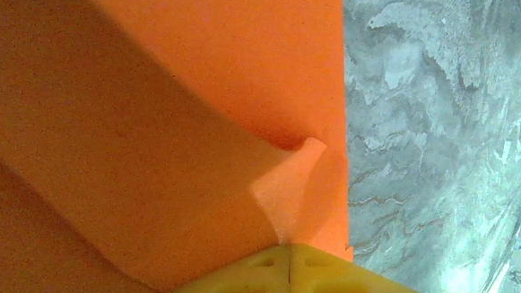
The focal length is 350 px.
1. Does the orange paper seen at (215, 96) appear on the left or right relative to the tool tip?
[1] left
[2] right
1
